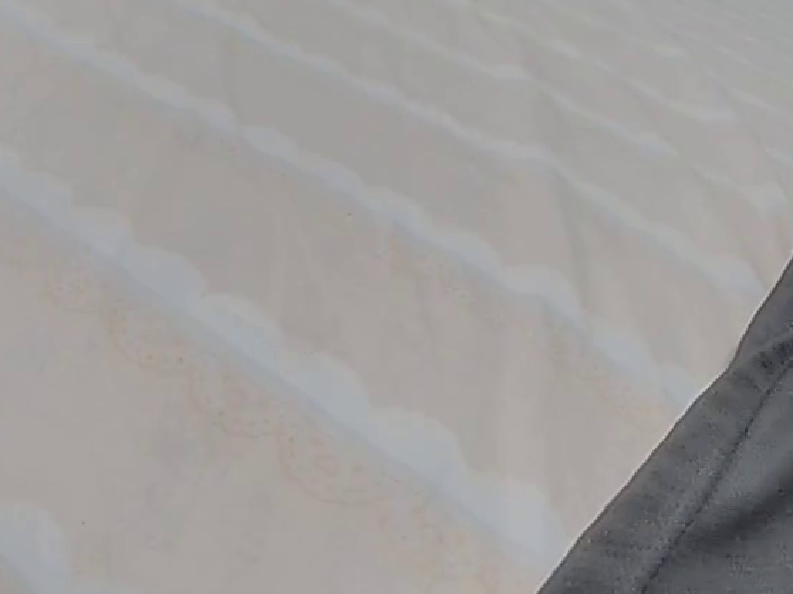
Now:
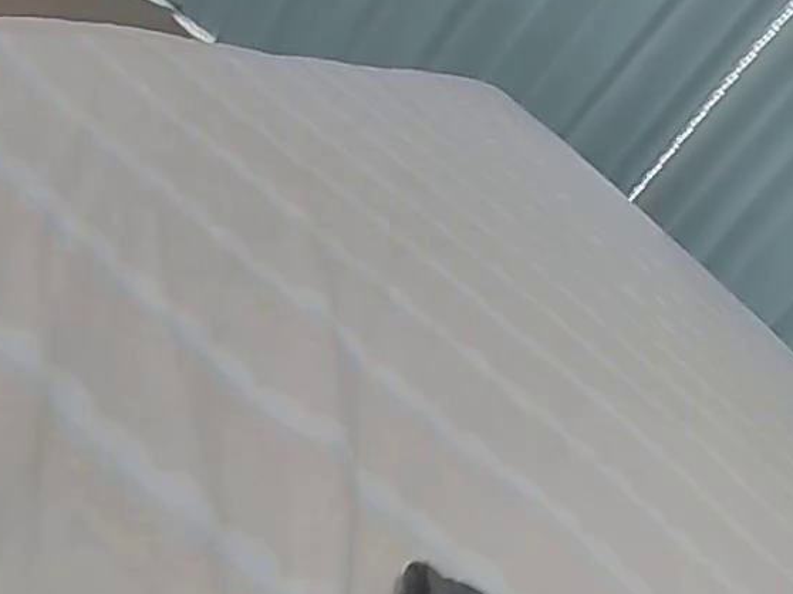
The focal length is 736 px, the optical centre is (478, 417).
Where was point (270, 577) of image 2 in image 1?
[730, 185]
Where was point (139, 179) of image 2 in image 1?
out of view
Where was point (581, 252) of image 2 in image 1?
out of view
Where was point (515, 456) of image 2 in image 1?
out of view
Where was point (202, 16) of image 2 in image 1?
out of view
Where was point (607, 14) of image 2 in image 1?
out of view
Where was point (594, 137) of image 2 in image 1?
out of view
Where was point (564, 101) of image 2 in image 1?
out of view
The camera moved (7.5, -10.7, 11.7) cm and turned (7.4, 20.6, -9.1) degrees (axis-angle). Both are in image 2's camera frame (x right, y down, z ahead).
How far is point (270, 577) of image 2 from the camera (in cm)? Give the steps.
Match in image 1: (730, 185)
Lens distortion: too large to triangulate
Estimated depth ≈ 23.9 cm
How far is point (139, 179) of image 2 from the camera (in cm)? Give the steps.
Match in image 1: out of view, so can't triangulate
Estimated depth ≈ 35.7 cm
